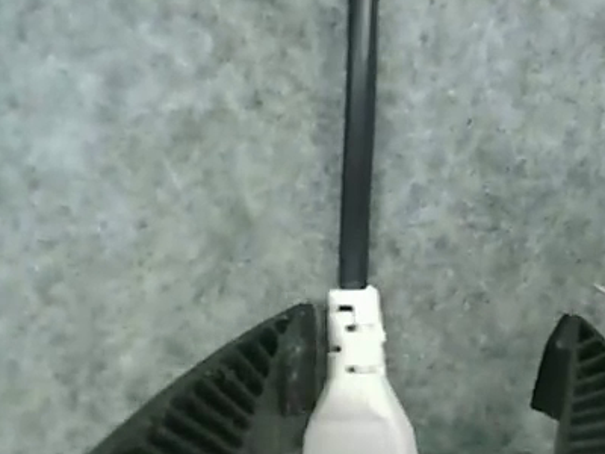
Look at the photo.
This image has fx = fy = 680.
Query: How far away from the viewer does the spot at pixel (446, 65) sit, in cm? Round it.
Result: approx. 13 cm
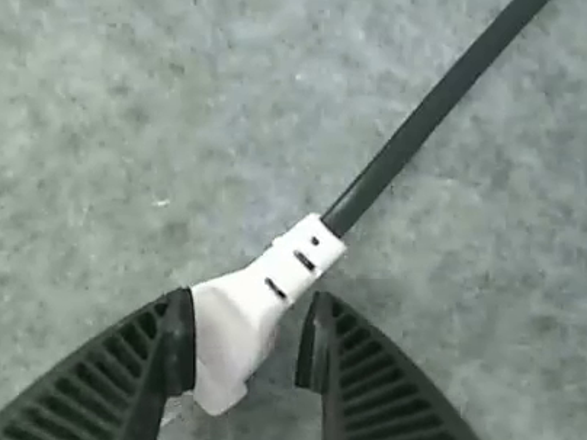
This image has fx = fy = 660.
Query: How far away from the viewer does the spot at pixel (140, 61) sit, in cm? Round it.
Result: approx. 13 cm
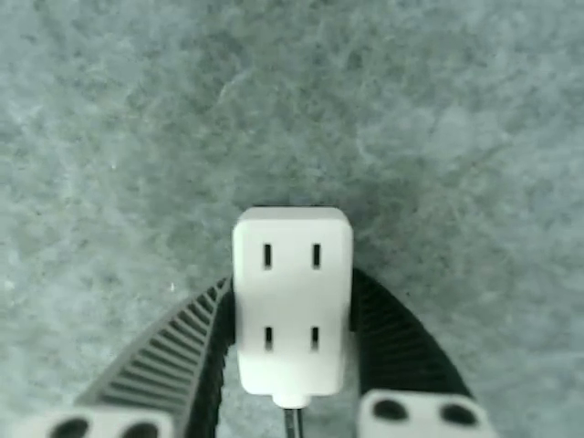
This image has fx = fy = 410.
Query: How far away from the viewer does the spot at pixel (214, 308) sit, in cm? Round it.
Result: approx. 10 cm
